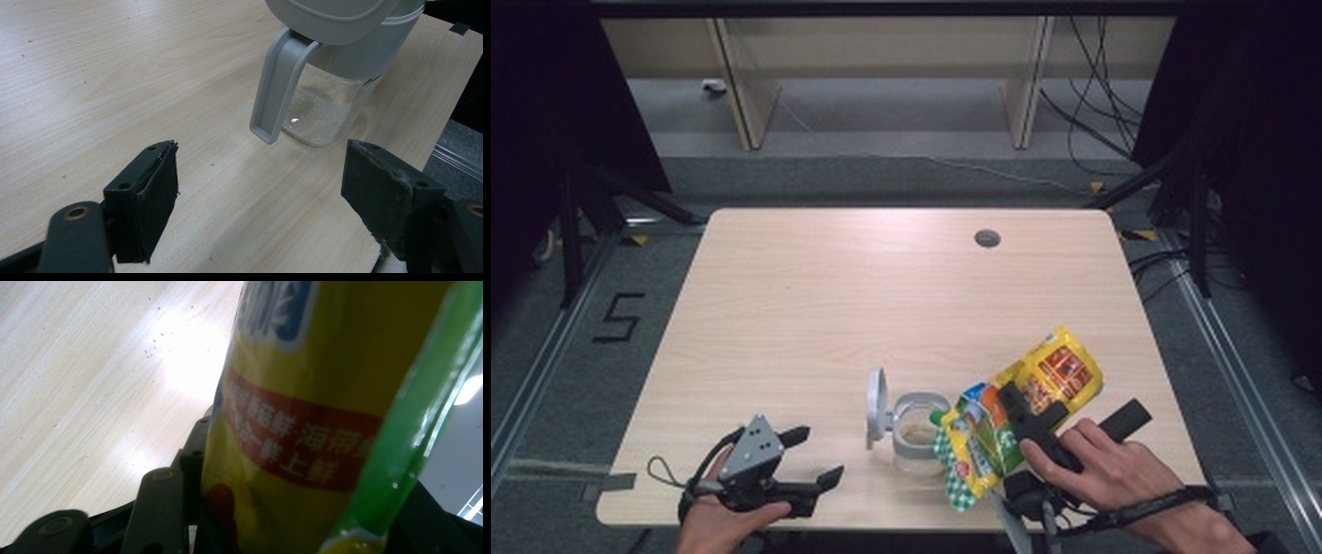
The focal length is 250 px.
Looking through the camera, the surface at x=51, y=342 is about 7 inches away.
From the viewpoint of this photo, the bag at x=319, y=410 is 2 inches away.
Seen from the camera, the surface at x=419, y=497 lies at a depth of 3 inches.
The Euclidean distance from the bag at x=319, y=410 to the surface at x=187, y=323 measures 11 inches.
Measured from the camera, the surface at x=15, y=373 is 7 inches away.
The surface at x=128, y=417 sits 12 inches from the camera.
